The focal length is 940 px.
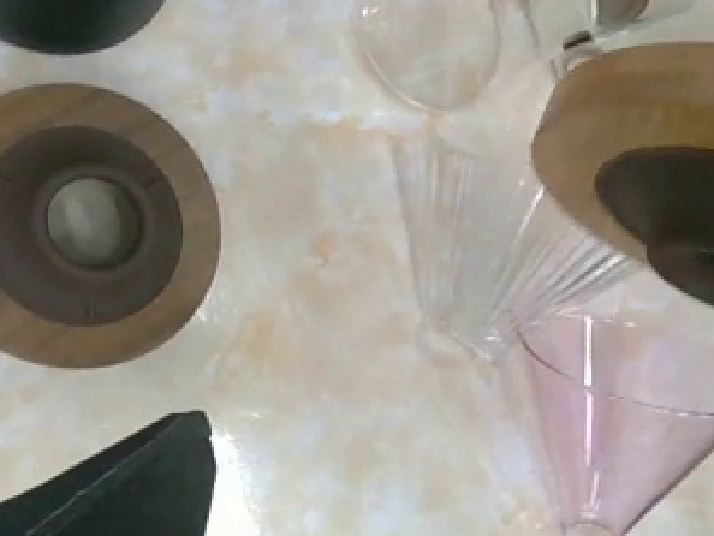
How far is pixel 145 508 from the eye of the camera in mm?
125

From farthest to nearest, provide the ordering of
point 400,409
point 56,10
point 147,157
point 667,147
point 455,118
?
point 455,118 → point 400,409 → point 147,157 → point 56,10 → point 667,147

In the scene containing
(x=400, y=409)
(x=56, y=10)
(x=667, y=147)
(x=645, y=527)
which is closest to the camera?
(x=667, y=147)

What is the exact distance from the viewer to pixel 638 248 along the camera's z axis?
20.0 cm

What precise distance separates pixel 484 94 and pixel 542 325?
11.6 centimetres

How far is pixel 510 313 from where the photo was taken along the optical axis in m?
0.451

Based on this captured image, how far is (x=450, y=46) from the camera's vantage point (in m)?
0.445

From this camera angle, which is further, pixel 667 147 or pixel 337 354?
pixel 337 354

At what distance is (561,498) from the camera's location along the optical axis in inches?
18.02

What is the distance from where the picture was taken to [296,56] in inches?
15.88

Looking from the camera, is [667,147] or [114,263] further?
[114,263]

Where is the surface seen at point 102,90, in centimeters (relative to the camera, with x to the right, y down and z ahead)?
(-8.9, -6.3, 35.0)

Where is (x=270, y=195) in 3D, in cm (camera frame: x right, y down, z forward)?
(-3.4, -2.9, 39.3)

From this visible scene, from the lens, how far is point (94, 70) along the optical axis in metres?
0.361

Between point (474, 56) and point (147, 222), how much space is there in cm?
19.1

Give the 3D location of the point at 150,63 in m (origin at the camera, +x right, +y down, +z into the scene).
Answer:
(-0.077, -0.077, 0.372)

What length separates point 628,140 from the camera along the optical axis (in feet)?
0.565

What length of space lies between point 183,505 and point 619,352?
15.18 inches

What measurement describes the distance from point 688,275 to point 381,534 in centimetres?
25.0

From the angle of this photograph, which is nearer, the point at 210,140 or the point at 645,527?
the point at 210,140

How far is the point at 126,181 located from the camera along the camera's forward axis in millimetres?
342

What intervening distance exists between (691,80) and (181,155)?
0.238m

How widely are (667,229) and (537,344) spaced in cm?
28.3
